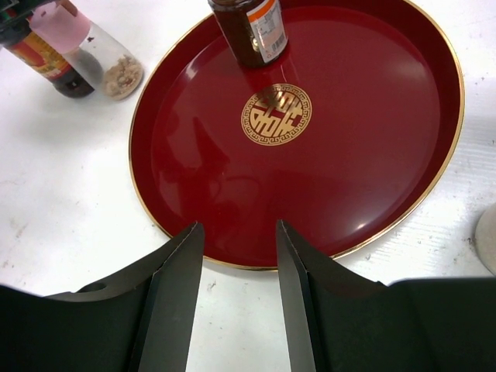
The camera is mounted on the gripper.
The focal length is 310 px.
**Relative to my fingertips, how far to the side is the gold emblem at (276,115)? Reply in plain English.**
Relative to the jaws, the side-to-side position of the gold emblem at (276,115) is 3 cm right.

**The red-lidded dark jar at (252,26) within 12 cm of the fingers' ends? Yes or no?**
no

